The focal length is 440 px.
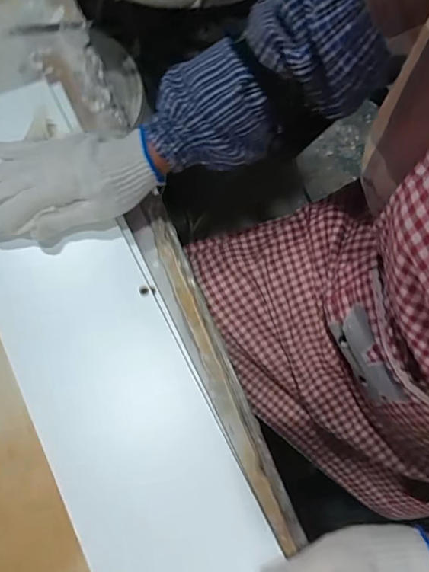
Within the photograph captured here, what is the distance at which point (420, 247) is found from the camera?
0.261 meters

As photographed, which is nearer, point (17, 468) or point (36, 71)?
point (17, 468)

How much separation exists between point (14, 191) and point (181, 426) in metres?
0.274

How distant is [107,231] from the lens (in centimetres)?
44.8

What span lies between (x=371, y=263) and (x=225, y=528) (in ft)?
0.889

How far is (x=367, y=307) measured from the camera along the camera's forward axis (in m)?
0.408

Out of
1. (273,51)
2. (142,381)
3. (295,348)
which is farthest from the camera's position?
(295,348)

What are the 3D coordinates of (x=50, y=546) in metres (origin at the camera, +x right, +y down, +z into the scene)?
(-0.143, 0.227, 0.379)

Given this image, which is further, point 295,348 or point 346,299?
point 295,348

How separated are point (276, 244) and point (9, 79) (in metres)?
0.376

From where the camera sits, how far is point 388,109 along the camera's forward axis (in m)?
0.290

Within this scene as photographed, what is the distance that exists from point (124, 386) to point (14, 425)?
0.339ft

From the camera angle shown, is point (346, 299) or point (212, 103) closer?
point (212, 103)

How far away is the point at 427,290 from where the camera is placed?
270 mm

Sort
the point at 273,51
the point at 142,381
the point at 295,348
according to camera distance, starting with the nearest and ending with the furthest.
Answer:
1. the point at 273,51
2. the point at 142,381
3. the point at 295,348

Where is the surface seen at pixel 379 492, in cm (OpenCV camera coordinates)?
(22.3, 28.1, 58.8)

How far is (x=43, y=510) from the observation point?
38.4 cm

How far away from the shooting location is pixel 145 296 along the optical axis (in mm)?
430

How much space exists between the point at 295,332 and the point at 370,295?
0.410ft

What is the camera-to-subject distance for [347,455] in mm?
593

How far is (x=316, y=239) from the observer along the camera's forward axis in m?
0.495

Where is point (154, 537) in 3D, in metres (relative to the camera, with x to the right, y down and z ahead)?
(-0.051, 0.213, 0.367)

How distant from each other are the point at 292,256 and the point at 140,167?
0.665ft
